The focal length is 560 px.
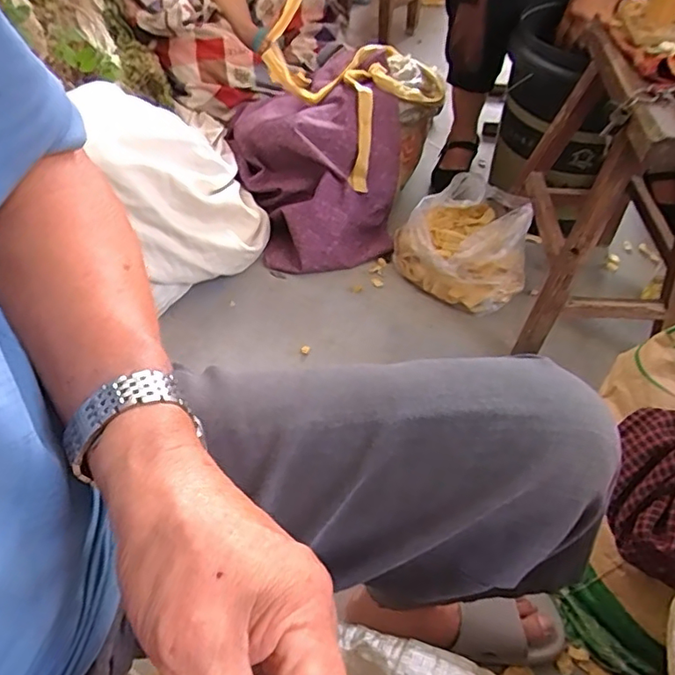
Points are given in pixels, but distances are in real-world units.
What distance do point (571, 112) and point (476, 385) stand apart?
77.3 centimetres

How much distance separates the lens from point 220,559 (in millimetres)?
196

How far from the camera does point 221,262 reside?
99.2 centimetres

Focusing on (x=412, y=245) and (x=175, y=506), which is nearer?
(x=175, y=506)

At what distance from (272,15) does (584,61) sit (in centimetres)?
106.8

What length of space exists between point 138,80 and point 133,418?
55.13 inches

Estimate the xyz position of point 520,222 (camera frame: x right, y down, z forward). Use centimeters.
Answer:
(34.0, -21.3, 103.8)

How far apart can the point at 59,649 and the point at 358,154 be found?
1.074m

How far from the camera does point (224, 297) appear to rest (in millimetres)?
1057

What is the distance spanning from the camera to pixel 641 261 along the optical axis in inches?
46.65

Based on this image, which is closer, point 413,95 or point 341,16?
point 413,95

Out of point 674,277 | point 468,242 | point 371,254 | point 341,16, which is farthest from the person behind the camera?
point 341,16

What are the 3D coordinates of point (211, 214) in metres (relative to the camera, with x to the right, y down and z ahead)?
(-0.216, -0.212, 0.957)

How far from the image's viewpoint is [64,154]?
0.292 meters

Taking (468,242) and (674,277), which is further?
(468,242)

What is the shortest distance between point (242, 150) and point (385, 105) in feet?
1.065

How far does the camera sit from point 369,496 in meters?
0.327

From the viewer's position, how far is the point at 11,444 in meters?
0.215

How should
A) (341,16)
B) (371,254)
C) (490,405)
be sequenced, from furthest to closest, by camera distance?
(341,16) → (371,254) → (490,405)

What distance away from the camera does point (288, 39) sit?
1675 mm

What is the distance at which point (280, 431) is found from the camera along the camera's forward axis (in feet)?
1.087

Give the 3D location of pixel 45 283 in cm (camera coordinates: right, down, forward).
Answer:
(-13.9, -2.6, 26.7)

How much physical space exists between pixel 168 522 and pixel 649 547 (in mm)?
540
